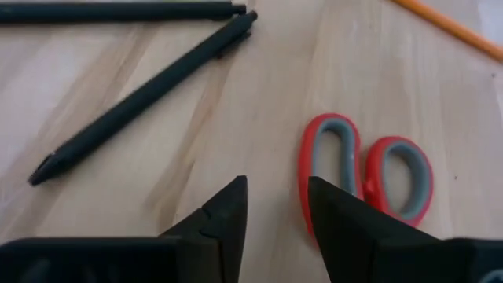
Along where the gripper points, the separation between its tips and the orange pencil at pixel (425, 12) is 13 cm.
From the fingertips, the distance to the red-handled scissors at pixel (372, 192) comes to 5 cm.
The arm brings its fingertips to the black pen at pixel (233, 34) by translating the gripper 2 cm left, 6 cm up and 6 cm forward.
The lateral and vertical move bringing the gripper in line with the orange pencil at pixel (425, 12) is 13 cm right and 8 cm up.
